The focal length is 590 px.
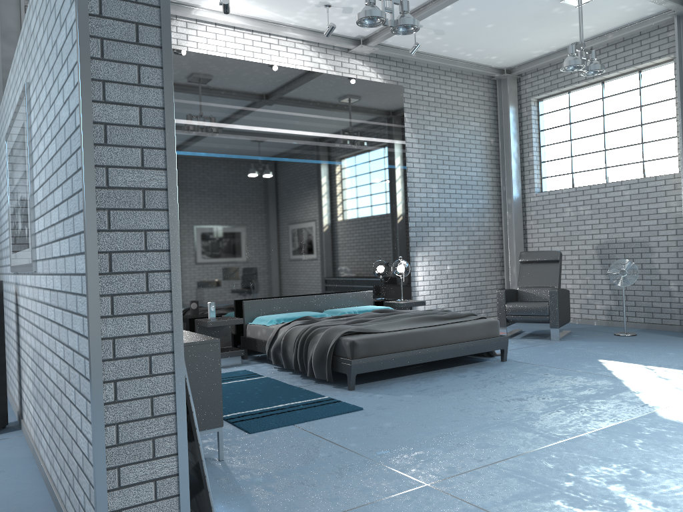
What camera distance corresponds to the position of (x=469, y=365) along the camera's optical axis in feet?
19.1

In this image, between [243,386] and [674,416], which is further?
[243,386]

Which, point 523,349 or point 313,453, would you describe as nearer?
point 313,453

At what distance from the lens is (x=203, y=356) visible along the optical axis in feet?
10.7

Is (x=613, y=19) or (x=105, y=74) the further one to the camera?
(x=613, y=19)

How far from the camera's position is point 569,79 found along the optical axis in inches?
343

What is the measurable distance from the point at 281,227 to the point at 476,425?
4052 millimetres

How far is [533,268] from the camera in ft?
26.1

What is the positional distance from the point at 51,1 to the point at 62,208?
2.81 feet

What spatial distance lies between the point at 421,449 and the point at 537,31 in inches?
253

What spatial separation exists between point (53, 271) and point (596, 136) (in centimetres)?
799

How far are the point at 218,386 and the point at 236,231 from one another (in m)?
3.78

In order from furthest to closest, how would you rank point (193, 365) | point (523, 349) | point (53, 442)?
point (523, 349), point (193, 365), point (53, 442)

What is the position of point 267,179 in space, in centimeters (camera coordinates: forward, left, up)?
(713, 90, 92)

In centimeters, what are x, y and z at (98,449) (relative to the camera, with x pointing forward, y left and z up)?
(194, 80, -63)

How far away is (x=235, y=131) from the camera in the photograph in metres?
6.92

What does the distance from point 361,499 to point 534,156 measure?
7709 mm

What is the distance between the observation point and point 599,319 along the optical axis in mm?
8428

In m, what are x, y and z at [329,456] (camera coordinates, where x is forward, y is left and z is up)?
(3.31, 0.07, -1.12)

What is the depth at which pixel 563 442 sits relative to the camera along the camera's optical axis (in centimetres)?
339

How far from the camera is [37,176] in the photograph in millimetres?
2997

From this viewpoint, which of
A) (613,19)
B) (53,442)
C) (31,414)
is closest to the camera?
(53,442)

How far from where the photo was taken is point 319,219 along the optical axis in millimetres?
7519
